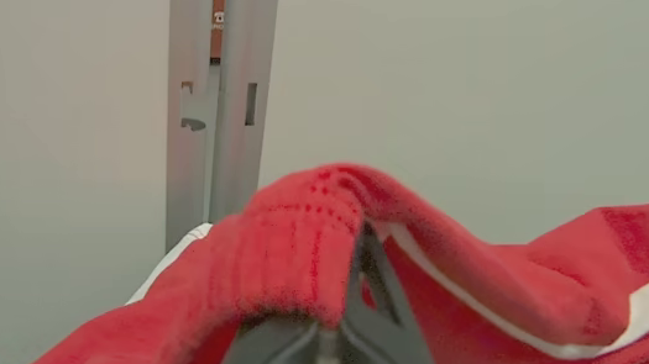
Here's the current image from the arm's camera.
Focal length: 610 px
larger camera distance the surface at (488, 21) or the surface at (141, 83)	the surface at (488, 21)
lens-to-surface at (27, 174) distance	0.40 meters
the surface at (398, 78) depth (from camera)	0.51 meters
